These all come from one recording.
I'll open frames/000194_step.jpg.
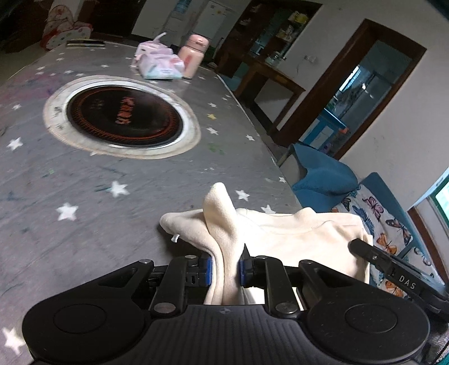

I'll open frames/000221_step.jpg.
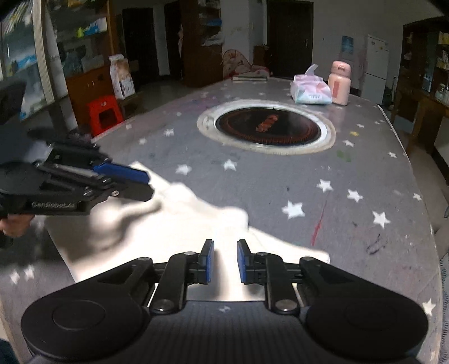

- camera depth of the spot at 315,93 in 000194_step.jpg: 1.98 m.
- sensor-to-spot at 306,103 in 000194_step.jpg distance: 2.09 m.
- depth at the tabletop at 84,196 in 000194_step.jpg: 0.19 m.
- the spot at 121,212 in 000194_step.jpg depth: 0.21 m.
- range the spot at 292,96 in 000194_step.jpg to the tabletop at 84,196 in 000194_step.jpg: 2.51 m.
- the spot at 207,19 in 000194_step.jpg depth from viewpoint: 2.94 m.
